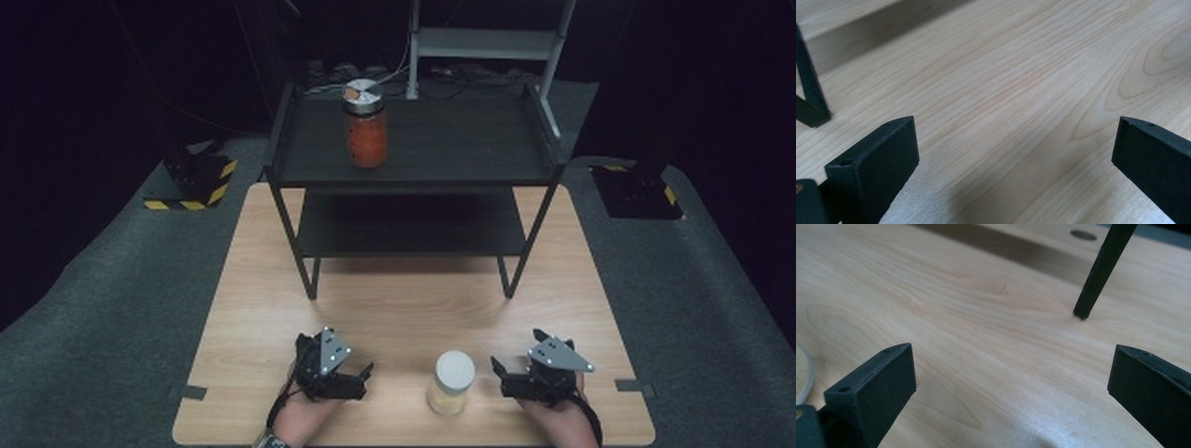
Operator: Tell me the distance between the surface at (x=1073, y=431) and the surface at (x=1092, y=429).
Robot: Approx. 11 mm.
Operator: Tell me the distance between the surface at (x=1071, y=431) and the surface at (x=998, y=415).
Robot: Approx. 40 mm.
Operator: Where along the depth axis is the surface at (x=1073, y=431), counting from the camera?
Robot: Approx. 108 mm.
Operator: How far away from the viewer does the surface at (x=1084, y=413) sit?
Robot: Approx. 114 mm.
